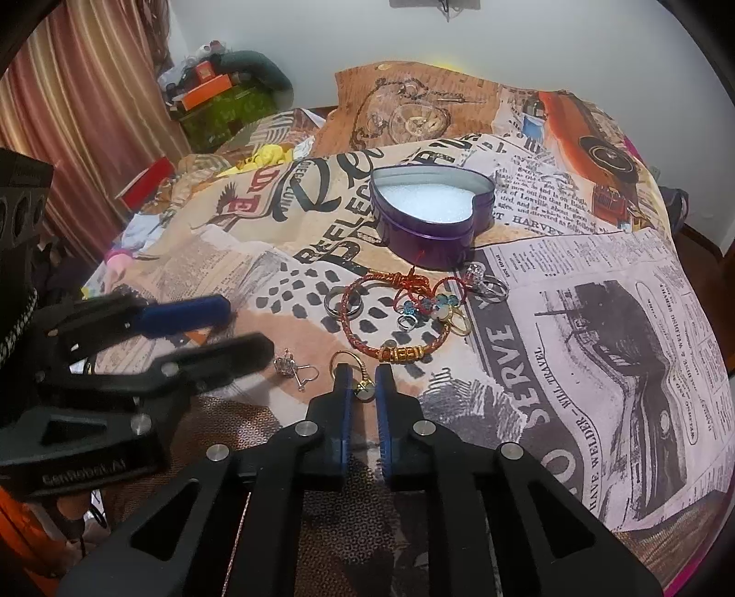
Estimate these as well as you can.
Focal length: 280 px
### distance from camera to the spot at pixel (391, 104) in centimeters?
48.9

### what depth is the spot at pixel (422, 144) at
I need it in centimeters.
30.7

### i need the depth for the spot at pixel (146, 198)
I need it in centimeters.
84.4

